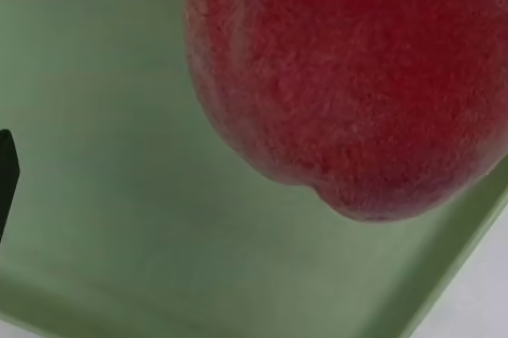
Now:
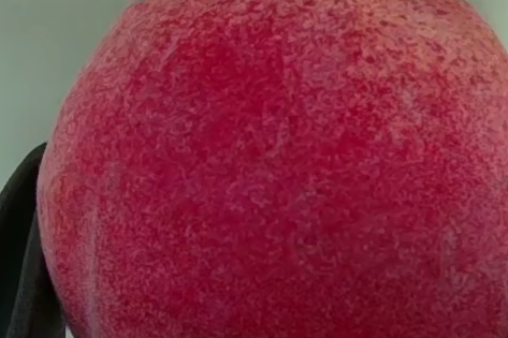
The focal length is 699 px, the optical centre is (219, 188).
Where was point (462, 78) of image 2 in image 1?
out of view
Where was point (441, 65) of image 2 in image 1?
out of view
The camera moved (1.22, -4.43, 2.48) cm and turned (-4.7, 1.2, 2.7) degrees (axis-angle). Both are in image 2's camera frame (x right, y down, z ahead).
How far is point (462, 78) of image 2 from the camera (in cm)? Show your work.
Same point in image 1: out of view, so can't triangulate
Depth by eye ≈ 7.8 cm
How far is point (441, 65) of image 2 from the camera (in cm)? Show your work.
Same point in image 1: out of view, so can't triangulate
Depth by eye ≈ 7.8 cm
